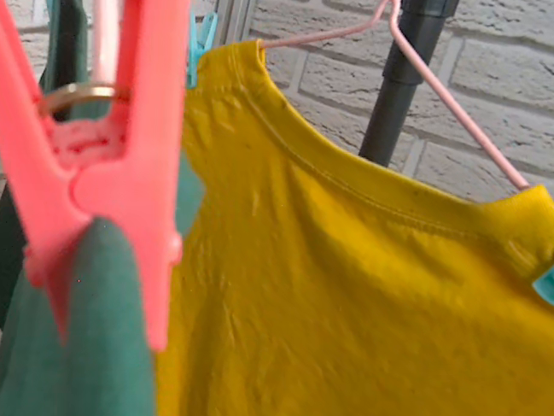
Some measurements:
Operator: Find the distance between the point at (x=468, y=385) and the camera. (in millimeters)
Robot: About 357mm.
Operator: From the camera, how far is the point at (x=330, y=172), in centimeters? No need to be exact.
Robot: About 39cm.
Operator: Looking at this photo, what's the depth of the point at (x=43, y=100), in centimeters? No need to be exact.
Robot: About 9cm.
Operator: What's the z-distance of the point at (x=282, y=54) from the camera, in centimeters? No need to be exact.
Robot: About 72cm.
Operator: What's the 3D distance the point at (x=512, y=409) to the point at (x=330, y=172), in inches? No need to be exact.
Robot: About 6in.
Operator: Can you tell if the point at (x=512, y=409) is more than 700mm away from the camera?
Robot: No.
